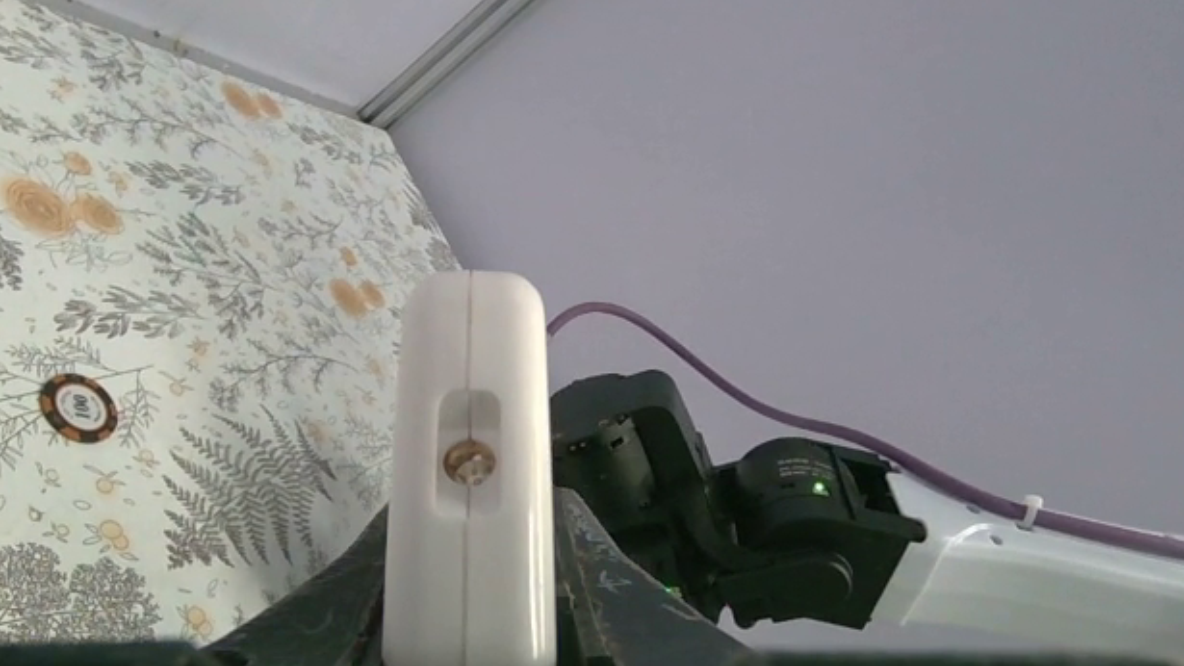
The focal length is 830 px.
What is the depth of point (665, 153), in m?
0.841
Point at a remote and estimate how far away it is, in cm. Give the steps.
Pixel: (468, 509)
Opposite edges: (391, 510), (553, 510)
Span in the image = 553 - 391 = 162 px
True span: about 1.7 cm
Depth = focal length * true span / span in the image = 830 * 1.7 / 162 = 8.7 cm
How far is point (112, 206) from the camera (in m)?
0.519
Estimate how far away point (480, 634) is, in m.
0.084
